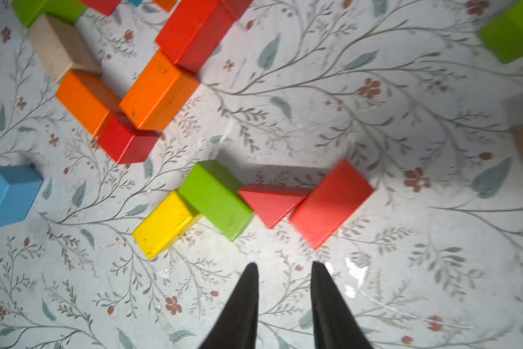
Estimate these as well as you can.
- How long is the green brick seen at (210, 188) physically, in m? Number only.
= 0.061
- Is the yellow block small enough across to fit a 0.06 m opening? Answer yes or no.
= Yes.
